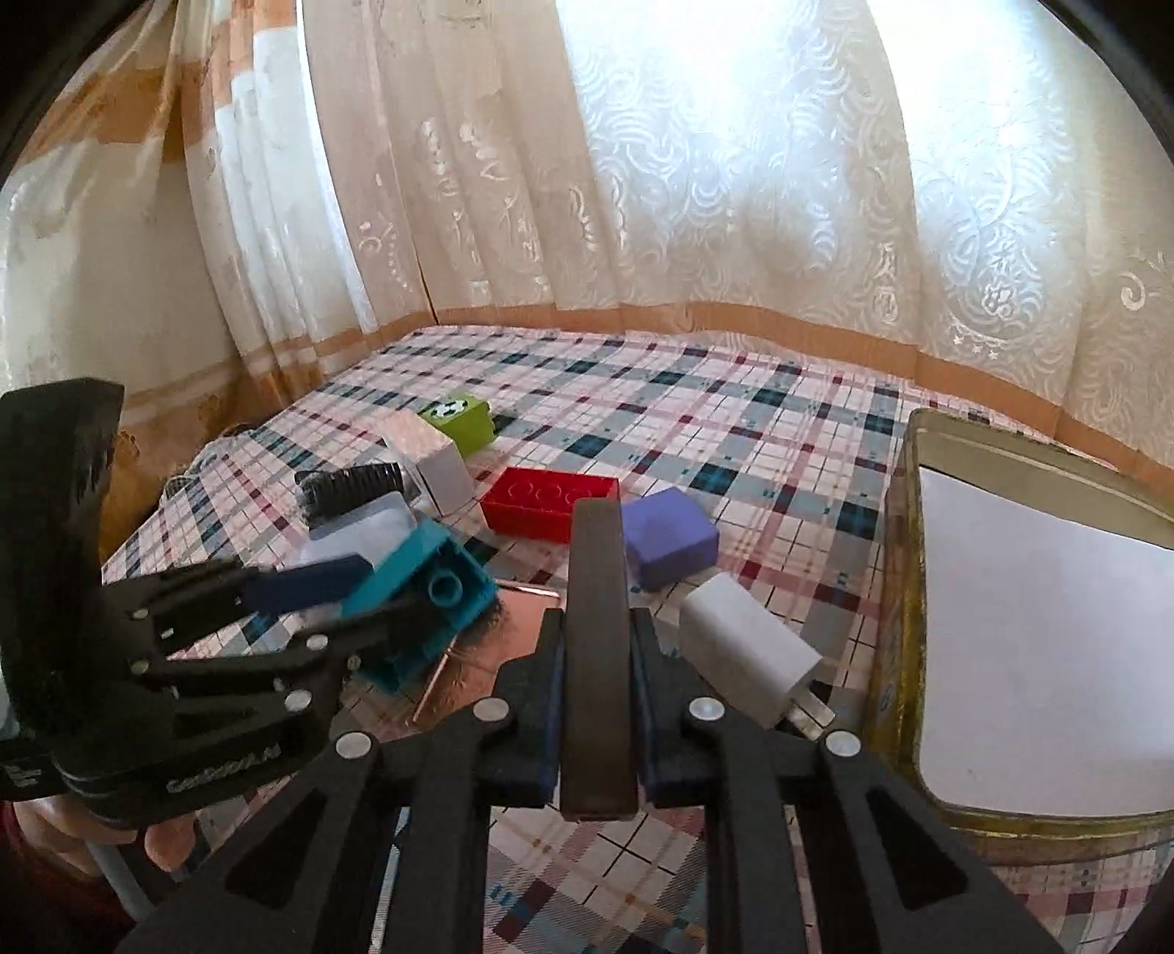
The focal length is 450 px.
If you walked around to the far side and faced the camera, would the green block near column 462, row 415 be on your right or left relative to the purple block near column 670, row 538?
Right.

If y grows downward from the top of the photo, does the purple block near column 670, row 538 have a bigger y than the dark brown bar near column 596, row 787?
No.

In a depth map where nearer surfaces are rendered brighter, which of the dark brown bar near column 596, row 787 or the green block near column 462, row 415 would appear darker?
The green block.

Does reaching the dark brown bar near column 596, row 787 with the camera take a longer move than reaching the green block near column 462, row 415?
No.

